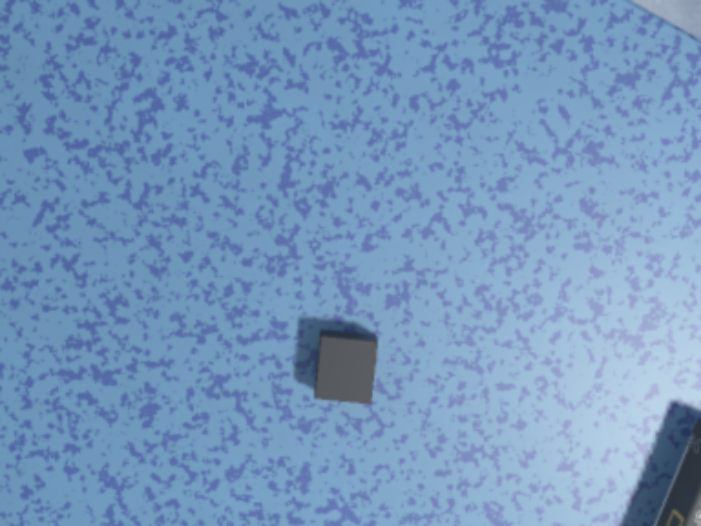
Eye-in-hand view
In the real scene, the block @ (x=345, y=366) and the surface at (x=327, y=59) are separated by 12 cm, point to point.
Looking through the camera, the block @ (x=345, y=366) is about 40 cm away.
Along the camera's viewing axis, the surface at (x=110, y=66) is 39 cm out.
